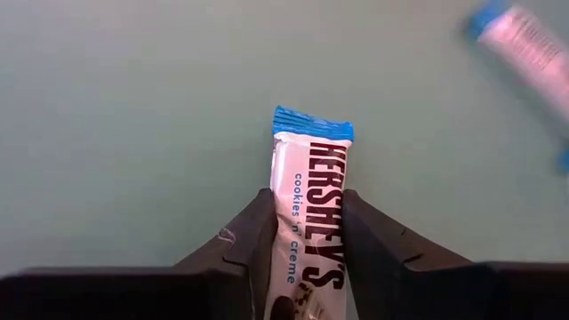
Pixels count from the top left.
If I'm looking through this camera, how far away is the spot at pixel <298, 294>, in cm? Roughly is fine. Somewhere near 9 centimeters.
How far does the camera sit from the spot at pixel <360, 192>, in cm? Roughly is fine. It's roughly 13 centimeters from the lens.
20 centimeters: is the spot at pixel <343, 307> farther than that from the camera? no
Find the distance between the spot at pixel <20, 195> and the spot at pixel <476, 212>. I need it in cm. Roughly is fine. That's roughly 19 centimeters.
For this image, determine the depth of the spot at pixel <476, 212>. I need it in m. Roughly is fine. Estimated at 0.14 meters.
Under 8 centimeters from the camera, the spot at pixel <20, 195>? no
